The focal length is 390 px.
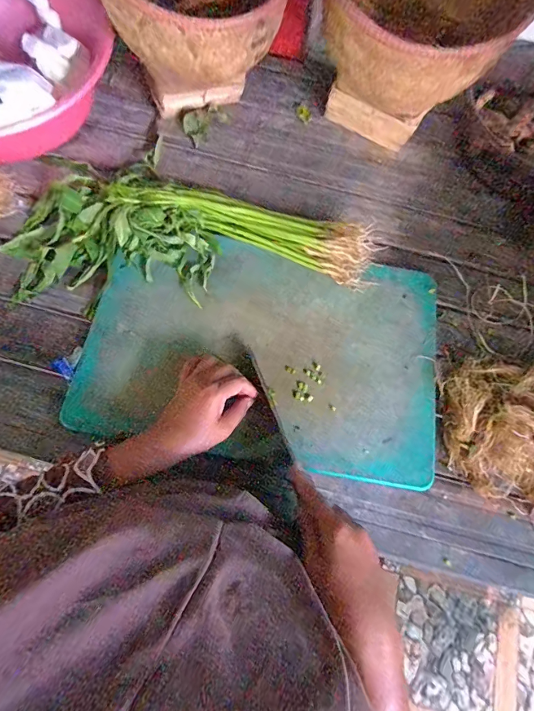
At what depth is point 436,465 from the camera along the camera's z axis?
1.578ft

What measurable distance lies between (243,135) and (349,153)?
0.578ft

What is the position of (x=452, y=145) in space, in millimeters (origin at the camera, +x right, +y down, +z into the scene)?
(307, -348, 641)

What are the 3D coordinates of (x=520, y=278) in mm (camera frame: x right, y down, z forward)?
(369, -112, 567)

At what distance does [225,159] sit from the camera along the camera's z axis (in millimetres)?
621

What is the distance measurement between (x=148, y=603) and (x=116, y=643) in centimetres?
2.5

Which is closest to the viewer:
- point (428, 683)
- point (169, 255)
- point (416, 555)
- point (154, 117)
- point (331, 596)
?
point (331, 596)

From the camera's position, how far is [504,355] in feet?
1.729

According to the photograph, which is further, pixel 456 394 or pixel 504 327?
pixel 504 327

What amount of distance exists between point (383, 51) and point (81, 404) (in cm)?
55.1

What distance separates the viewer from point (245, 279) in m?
0.527

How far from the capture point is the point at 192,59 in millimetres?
489

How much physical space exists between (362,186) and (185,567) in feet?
1.930

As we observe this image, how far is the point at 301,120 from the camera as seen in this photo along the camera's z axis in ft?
2.158

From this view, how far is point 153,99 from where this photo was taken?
0.609m

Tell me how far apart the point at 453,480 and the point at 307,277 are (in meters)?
0.319

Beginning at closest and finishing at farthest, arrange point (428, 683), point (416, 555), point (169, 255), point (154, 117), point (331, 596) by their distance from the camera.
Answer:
point (331, 596)
point (416, 555)
point (169, 255)
point (154, 117)
point (428, 683)

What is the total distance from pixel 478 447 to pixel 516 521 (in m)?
0.095

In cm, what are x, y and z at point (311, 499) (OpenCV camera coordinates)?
(4.3, 14.0, 37.9)

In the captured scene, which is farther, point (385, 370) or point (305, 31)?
point (305, 31)

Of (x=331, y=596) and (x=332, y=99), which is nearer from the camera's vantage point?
(x=331, y=596)

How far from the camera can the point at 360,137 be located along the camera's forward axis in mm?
650

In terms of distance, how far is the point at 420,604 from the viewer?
4.209 feet
